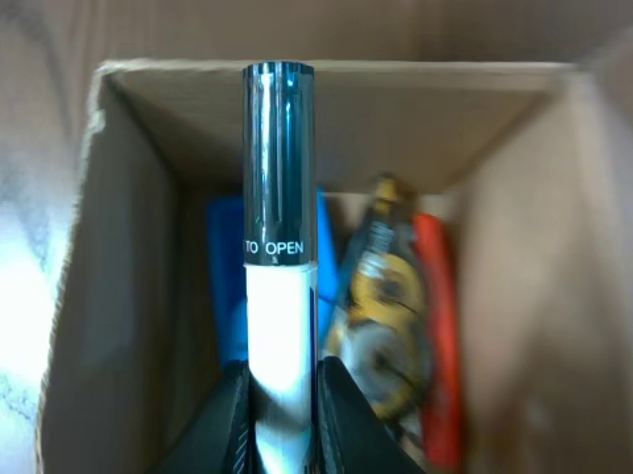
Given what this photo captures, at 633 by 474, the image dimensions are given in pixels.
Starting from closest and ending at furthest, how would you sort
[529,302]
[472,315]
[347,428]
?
[347,428] < [529,302] < [472,315]

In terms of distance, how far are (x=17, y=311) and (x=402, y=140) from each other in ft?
0.622

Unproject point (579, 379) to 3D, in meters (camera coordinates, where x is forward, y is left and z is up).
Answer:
(0.122, -0.072, -0.039)

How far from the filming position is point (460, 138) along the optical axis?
0.513 feet

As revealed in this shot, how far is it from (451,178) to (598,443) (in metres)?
0.108

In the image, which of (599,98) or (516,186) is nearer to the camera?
(599,98)

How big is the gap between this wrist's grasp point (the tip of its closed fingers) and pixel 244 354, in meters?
0.075

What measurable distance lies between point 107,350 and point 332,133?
0.339ft

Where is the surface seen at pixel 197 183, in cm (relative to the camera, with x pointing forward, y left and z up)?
(19.6, 5.6, 2.5)

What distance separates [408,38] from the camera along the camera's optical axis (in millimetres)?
240

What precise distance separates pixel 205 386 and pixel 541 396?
0.431 feet

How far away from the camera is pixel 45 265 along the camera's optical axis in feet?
0.650

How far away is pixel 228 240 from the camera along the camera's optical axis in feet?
0.611

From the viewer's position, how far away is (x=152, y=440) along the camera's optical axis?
0.169 meters

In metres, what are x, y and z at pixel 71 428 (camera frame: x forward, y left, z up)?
(0.108, 0.064, -0.051)

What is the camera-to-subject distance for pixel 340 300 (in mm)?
169

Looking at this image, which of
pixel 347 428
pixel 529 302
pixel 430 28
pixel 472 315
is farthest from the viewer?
pixel 430 28

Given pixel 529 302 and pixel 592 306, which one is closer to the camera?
pixel 592 306

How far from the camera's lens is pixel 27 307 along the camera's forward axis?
0.193m

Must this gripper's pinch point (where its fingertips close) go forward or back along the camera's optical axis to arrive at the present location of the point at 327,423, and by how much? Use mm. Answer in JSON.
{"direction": "back", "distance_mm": 23}

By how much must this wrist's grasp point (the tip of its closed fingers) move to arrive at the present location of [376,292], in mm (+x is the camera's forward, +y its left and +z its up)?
(73, -30, 13)

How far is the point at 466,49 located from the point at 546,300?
16.3cm

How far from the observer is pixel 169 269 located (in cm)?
18.6

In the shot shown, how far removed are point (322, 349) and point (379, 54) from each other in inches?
6.41

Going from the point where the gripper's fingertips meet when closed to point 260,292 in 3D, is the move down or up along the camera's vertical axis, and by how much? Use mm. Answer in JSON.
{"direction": "up", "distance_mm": 24}

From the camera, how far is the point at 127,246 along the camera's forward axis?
0.460 feet

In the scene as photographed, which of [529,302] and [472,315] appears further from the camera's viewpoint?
[472,315]
